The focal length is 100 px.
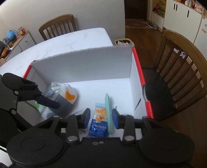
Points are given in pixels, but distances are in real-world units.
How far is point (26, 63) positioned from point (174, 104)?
97.2cm

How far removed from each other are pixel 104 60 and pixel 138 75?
0.096m

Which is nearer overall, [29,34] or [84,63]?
[84,63]

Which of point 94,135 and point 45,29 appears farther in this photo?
point 45,29

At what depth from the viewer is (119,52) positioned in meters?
0.200

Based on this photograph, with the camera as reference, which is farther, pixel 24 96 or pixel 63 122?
pixel 24 96

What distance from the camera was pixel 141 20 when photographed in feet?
6.815

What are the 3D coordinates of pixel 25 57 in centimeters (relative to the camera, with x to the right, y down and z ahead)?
(-51.1, -21.7, 47.6)

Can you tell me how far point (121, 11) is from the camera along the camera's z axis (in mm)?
860

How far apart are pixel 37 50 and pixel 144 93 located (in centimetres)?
62.6

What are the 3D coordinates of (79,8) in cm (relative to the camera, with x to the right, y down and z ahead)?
(-24.9, -91.4, 79.5)

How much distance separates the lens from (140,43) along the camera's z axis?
61.45 inches

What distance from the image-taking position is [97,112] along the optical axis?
0.716ft

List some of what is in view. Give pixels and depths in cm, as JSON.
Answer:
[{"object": "mint green stick", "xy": [108, 113], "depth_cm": 20.7}, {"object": "white plastic bag", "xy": [64, 94], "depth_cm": 22.1}]

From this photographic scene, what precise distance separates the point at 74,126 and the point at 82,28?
1.260 meters

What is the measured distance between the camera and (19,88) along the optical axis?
0.120 metres

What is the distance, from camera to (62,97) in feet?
0.714

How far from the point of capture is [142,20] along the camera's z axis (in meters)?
2.107
